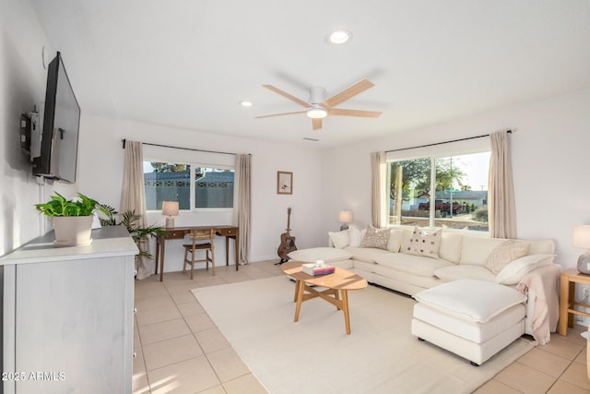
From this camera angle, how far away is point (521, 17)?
1.85m

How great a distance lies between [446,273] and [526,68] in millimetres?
2270

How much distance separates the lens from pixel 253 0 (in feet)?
5.67

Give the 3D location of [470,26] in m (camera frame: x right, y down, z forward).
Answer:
(1.22, -1.18, 1.95)

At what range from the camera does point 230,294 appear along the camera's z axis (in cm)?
388

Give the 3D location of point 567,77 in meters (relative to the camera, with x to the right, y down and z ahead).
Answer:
(2.66, -1.17, 2.75)

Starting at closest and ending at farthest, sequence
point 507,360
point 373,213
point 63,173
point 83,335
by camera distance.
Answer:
point 83,335 → point 63,173 → point 507,360 → point 373,213

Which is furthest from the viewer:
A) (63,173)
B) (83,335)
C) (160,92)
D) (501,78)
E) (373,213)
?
(373,213)

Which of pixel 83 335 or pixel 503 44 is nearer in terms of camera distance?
pixel 83 335

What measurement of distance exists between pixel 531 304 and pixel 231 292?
3.43 metres

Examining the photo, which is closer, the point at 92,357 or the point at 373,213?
the point at 92,357

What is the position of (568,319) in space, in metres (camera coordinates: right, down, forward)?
(2.91, 1.31, 3.00)

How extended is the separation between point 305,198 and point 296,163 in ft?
2.80

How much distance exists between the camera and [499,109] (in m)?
3.72

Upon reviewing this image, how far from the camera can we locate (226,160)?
5559mm

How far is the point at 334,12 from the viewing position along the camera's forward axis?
1.83 meters

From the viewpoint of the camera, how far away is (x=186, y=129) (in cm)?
511

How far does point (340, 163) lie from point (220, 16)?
4.70 m

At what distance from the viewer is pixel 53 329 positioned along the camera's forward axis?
126 cm

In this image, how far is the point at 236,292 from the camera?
13.1 ft

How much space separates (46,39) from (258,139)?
153 inches

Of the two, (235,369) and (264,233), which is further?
(264,233)

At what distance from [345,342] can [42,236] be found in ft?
8.46
